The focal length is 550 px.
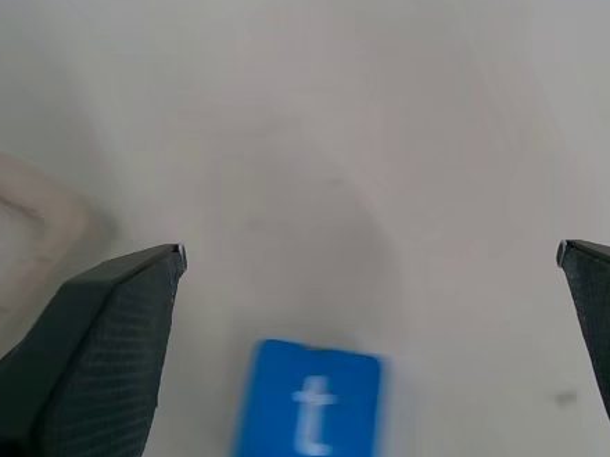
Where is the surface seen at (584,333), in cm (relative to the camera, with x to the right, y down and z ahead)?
(4.9, 1.9, 9.3)

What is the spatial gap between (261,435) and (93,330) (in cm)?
6.5

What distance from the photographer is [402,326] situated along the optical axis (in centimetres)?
14.4

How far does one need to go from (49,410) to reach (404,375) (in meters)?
0.10

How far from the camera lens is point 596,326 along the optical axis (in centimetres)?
8.8

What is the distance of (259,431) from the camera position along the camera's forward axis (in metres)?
0.12

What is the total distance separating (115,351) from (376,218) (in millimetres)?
98

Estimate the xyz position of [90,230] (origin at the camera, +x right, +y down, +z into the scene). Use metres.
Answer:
(-0.059, 0.001, 0.155)

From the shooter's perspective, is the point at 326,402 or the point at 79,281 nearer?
the point at 79,281

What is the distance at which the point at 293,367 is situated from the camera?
13.0 centimetres

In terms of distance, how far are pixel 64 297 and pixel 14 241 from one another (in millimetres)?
88

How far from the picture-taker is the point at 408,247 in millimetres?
155

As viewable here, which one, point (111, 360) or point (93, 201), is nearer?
point (111, 360)

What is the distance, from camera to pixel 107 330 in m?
0.07

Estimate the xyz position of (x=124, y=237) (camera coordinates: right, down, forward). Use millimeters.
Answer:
(-50, 2, 156)

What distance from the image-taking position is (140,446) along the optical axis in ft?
0.28

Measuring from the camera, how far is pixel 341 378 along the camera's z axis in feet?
0.42

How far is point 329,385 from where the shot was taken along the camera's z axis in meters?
0.13

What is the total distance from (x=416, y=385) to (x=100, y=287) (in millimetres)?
89
